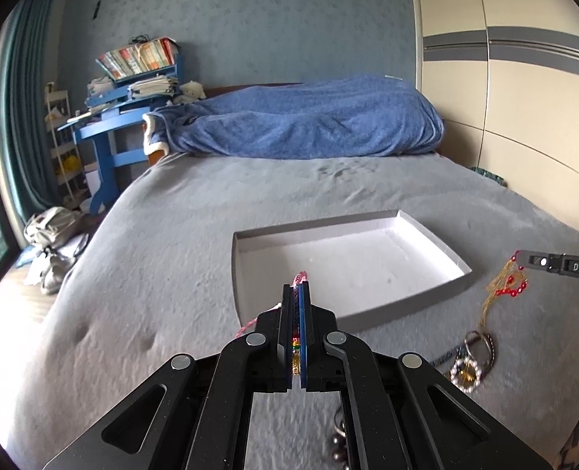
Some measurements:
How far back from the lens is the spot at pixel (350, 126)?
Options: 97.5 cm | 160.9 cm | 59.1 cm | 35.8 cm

97.5 cm

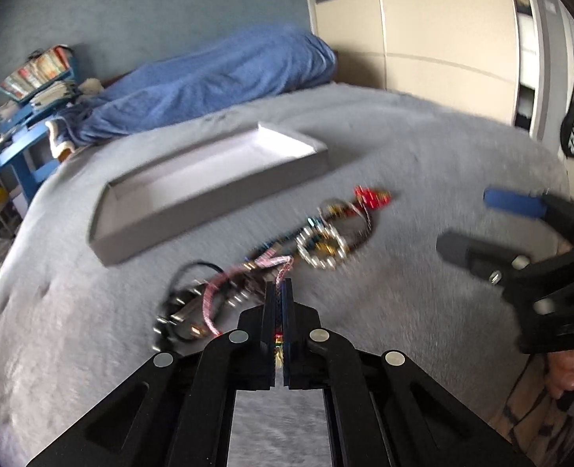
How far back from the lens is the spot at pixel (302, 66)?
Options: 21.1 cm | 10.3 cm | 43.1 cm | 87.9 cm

87.9 cm

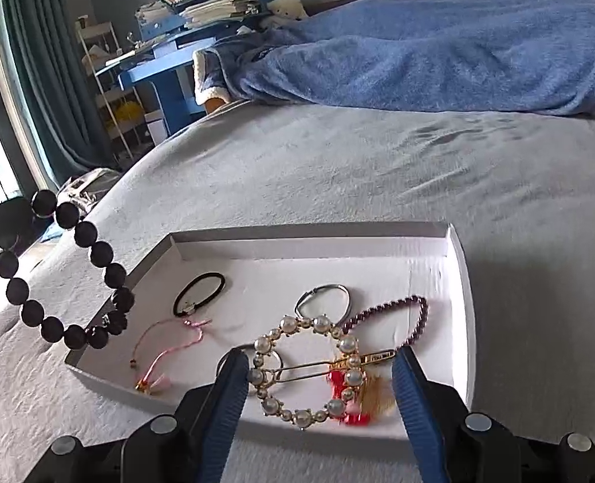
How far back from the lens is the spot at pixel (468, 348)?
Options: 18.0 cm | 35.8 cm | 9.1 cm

18.0 cm

